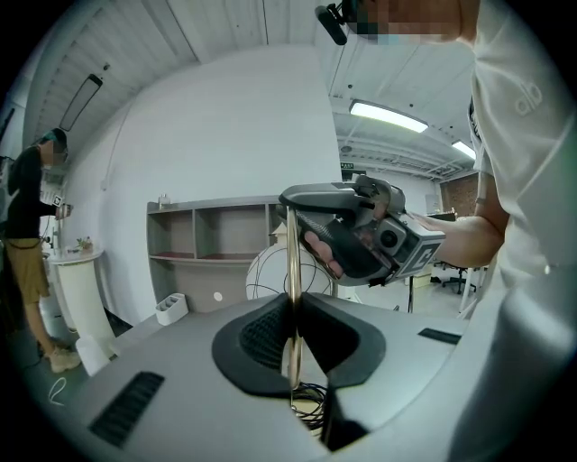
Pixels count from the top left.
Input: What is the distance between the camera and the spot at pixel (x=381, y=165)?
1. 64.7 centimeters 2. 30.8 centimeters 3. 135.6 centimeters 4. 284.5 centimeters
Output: 4
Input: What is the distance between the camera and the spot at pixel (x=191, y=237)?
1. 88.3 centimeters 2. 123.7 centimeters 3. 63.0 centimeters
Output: 3
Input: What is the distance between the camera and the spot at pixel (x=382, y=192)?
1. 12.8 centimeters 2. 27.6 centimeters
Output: 1
